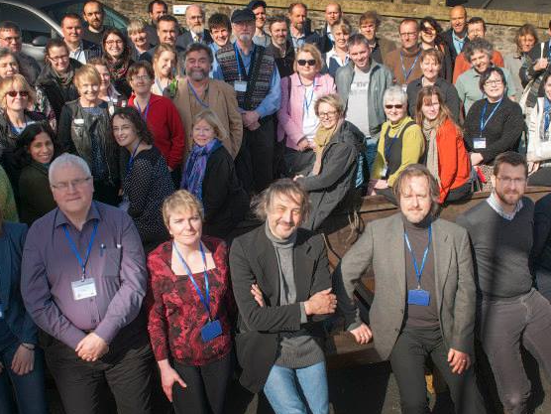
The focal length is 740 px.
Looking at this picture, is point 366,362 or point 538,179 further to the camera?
point 538,179

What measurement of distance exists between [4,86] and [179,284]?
2415 mm

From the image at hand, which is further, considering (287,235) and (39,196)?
(39,196)

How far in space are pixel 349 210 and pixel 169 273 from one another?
205cm

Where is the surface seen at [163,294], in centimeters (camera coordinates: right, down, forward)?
(-61, 48, 402)

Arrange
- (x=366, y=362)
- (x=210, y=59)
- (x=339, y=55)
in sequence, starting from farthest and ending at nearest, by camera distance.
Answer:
(x=339, y=55) → (x=210, y=59) → (x=366, y=362)

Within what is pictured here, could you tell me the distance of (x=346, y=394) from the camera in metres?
5.14

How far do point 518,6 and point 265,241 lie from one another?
877 inches

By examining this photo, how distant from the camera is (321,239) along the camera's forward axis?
4.18 m

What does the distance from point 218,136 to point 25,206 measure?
1.42 m

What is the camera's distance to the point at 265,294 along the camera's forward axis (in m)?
4.15

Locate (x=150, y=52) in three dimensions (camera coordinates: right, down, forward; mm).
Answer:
(-1267, -1562, 7444)

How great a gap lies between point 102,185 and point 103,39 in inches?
83.9

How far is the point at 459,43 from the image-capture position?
907 centimetres

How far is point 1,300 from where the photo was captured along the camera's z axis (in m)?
4.00

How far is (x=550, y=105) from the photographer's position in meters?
6.59

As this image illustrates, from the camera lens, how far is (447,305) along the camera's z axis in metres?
4.25

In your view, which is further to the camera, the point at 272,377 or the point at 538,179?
the point at 538,179

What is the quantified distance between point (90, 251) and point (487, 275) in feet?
7.69

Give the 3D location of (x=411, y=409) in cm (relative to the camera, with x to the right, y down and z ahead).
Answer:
(78, 116, 427)

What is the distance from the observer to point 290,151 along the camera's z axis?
6.75m

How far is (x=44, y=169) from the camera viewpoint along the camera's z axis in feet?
16.4

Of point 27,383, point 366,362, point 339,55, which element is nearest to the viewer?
point 27,383
